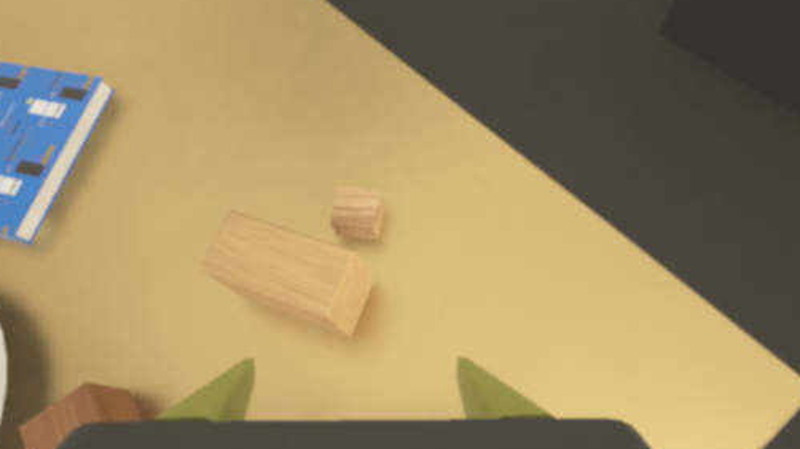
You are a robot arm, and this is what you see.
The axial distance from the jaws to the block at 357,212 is 0.170 m.
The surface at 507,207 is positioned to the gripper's right.
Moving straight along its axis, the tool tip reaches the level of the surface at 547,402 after 0.098 m.
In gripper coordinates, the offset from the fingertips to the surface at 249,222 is 0.060 m to the left, 0.008 m up and 0.141 m forward.
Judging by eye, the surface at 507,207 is 0.327 m from the camera.
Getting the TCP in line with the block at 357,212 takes 0.001 m to the right and 0.006 m up.
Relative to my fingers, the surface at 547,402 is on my right.
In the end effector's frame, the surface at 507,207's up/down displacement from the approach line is 0.008 m up.
